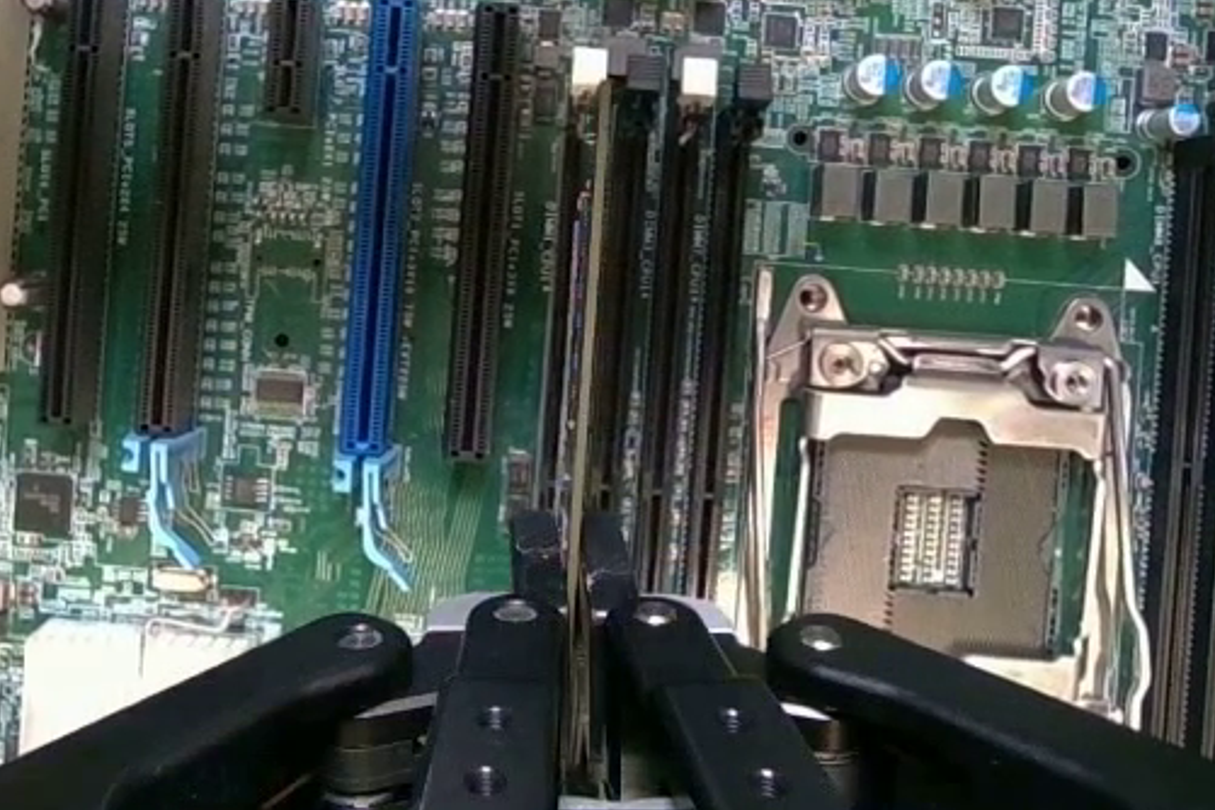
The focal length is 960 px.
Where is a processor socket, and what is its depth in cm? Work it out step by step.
Location: (939, 517)
Endpoints: (752, 483), (1132, 511)
Apparent span = sqrt((1132 - 752)^2 + (511 - 483)^2) = 381 px
Real span: about 7.5 cm
Depth = focal length * real span / apparent span = 960 * 7.5 / 381 = 18.9 cm
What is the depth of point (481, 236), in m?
0.190
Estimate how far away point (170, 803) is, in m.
0.080
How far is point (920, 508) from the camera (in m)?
0.190
